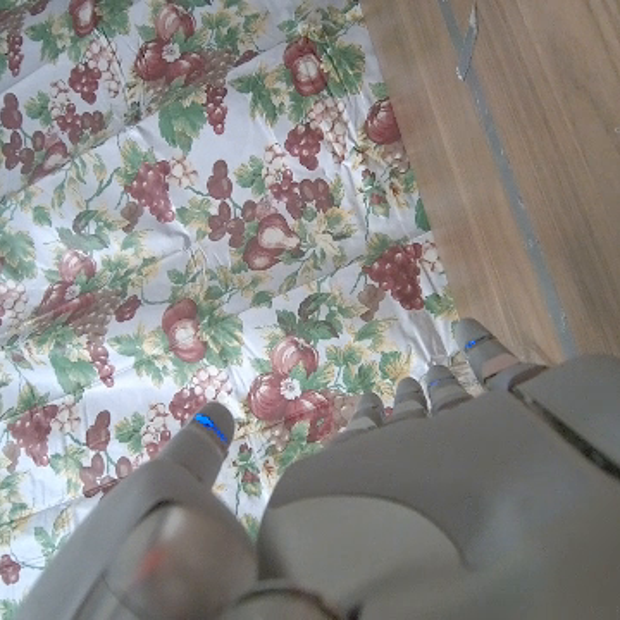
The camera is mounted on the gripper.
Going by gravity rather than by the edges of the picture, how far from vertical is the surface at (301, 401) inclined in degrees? About 5°.
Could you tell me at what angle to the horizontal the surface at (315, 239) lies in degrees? About 88°.
